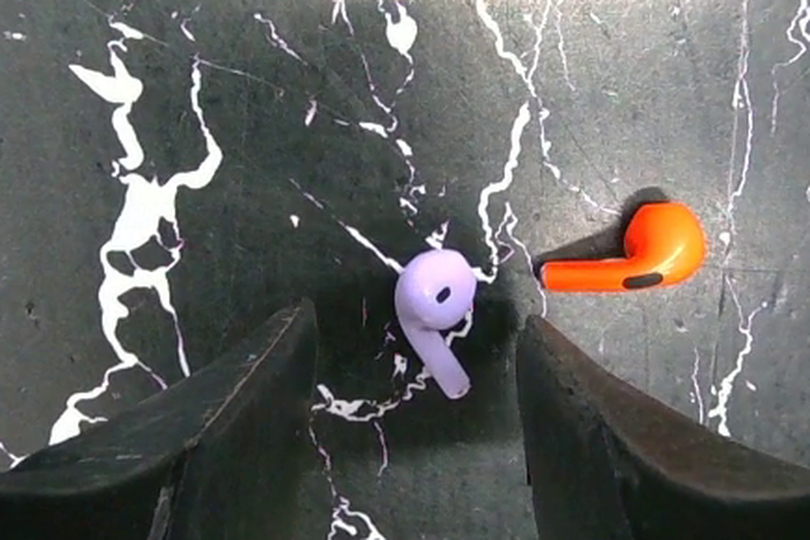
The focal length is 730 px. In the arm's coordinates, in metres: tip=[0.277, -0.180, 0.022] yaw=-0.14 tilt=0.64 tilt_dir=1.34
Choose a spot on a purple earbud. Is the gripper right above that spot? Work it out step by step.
Purple earbud: pixel (438, 283)
Going straight down, the gripper lands at: (413, 326)
Error right in the picture ≈ 0.005 m
Error up in the picture ≈ 0.011 m
Picture right, in the arm's axes = (cos(yaw), sin(yaw)) = (cos(-0.14), sin(-0.14)) = (0.990, -0.140)
Picture up, in the arm's axes = (-sin(yaw), cos(yaw)) = (0.140, 0.990)
Move = error right × picture right + error up × picture up = 0.005 × (0.990, -0.140) + 0.011 × (0.140, 0.990) = (0.006, 0.010) m
Target = tip + move = (0.277, -0.180) + (0.006, 0.010) = (0.283, -0.170) m
Length of the move = √(0.006² + 0.010²) = 0.012 m
Lined up (within 0.02 m)? 0.012 < 0.02, so yes
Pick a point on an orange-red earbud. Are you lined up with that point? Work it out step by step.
Orange-red earbud: pixel (665, 237)
Going straight down, the gripper lands at: (413, 326)
Error right in the picture ≈ 0.049 m
Error up in the picture ≈ 0.019 m
Picture right, in the arm's axes = (cos(yaw), sin(yaw)) = (cos(-0.14), sin(-0.14)) = (0.990, -0.140)
Picture up, in the arm's axes = (-sin(yaw), cos(yaw)) = (0.140, 0.990)
Move = error right × picture right + error up × picture up = 0.049 × (0.990, -0.140) + 0.019 × (0.140, 0.990) = (0.051, 0.012) m
Target = tip + move = (0.277, -0.180) + (0.051, 0.012) = (0.328, -0.168) m
Length of the move = √(0.051² + 0.012²) = 0.052 m
Lined up (within 0.02 m)? 0.052 ≥ 0.02, so no
